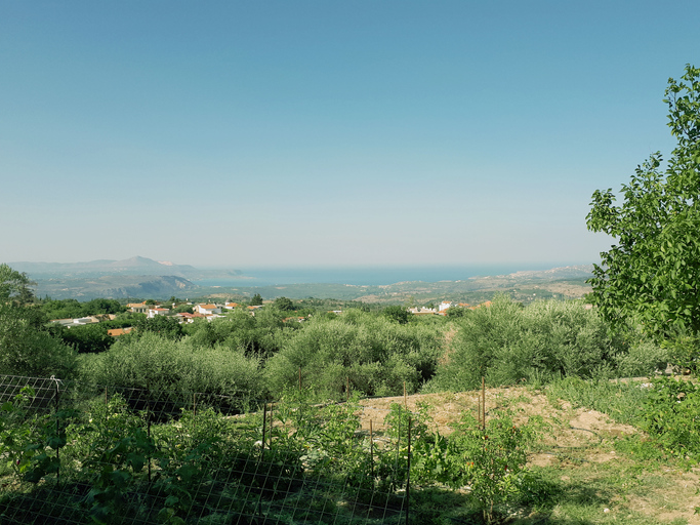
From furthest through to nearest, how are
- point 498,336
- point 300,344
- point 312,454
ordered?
point 300,344 > point 498,336 > point 312,454

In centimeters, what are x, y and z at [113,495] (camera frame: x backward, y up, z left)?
(-311, -182, 184)

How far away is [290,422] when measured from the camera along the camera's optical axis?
23.0 ft

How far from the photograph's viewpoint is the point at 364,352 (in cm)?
1537

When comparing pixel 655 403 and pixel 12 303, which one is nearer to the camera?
pixel 655 403

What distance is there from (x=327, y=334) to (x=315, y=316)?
4.36 metres

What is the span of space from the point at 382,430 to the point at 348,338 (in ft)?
29.4

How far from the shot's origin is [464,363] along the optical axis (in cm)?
1282

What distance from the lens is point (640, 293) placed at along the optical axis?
5323 mm

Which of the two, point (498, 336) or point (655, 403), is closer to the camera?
point (655, 403)

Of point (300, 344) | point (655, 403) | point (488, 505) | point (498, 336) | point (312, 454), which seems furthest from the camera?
point (300, 344)

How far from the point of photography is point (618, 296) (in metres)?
5.58

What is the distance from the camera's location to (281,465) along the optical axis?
4.80 meters

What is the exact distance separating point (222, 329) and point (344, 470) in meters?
21.8

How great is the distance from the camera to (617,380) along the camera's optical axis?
897 centimetres

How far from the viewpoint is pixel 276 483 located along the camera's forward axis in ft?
14.5

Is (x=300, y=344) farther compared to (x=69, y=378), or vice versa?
(x=300, y=344)

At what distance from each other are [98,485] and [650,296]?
6537 mm

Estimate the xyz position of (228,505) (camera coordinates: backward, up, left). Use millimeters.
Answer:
(-4113, -2523, 1264)

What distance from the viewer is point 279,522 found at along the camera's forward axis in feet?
12.6

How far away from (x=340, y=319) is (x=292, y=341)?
4.11 m

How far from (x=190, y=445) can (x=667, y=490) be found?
18.8 feet

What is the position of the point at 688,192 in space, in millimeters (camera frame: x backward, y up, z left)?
(-4870, 891, -4316)
